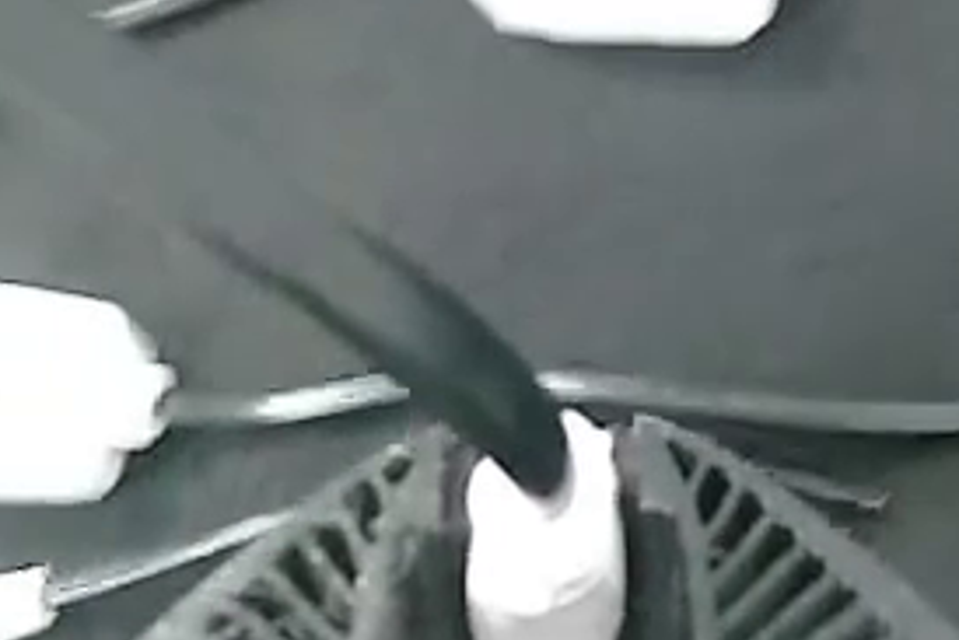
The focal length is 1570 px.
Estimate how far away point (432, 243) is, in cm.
25.4
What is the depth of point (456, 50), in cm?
27.1
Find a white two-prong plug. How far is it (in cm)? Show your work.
Pixel: (540, 627)
Edge pixels: (467, 580), (628, 580)
Apparent size = 628 − 467 = 161 px
Physical size ≈ 1.2 cm
Distance = focal length × physical size ÷ apparent size = 1570 × 1.2 ÷ 161 = 11.7 cm
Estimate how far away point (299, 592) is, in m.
0.11
